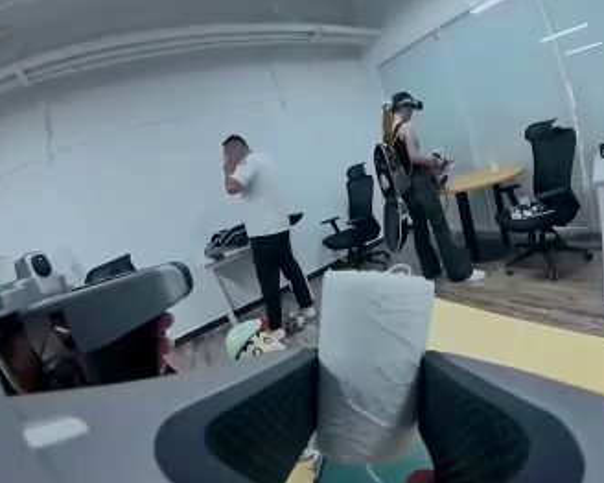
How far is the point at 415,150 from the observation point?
1850mm

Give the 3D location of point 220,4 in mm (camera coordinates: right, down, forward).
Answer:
(-1031, -2499, 2439)

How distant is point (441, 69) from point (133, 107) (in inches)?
120.39

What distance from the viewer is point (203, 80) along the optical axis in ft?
8.44

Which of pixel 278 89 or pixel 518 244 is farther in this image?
pixel 278 89

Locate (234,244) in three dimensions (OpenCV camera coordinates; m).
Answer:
(-0.557, 0.026, 2.338)

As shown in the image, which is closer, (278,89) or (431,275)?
(431,275)

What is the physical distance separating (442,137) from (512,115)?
0.85 m

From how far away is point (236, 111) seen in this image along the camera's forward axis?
2.72 m

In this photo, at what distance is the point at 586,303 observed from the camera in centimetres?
102.8

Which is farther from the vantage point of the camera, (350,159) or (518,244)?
(350,159)

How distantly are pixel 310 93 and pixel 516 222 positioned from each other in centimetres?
257.6

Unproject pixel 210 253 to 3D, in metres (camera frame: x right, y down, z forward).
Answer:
(-0.755, 0.103, 2.328)

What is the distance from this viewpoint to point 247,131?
2.77 m

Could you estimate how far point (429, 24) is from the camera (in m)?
2.12

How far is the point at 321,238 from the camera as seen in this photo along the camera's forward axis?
3144mm

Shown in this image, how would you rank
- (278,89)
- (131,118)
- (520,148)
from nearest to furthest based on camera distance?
(520,148) → (131,118) → (278,89)

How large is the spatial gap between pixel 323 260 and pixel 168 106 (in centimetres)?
227.2

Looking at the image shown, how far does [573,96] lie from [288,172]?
276.7 centimetres

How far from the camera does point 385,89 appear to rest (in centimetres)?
303.4

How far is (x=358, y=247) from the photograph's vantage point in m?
2.92

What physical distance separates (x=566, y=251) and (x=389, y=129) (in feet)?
5.67

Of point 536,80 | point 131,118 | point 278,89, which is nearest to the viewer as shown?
point 536,80
